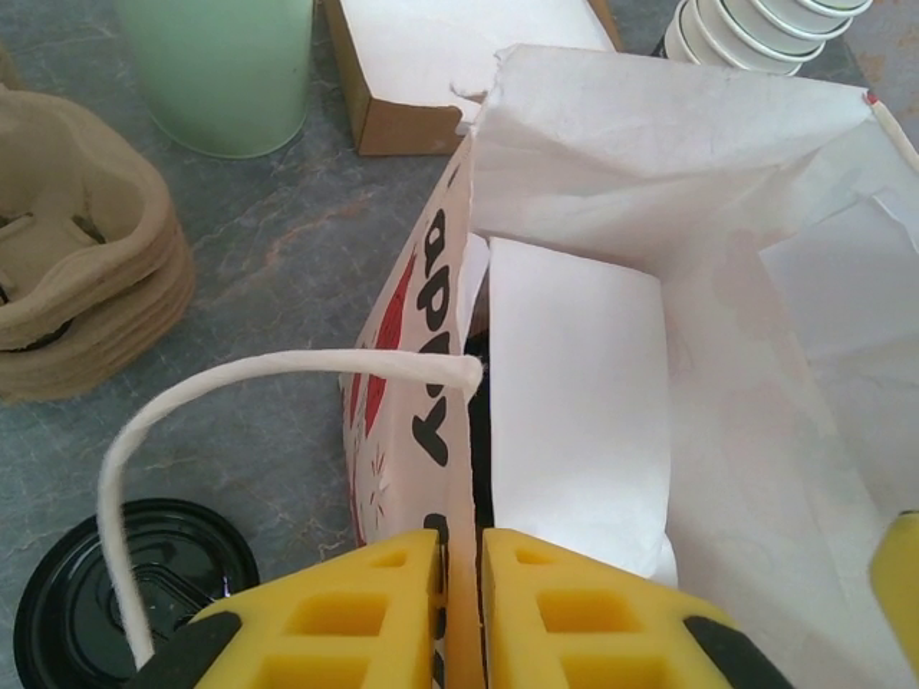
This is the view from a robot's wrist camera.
[INFO] the round black lid from fingertips, gripper axes: left by 12.0 centimetres, down by 12.6 centimetres and forward by 11.5 centimetres
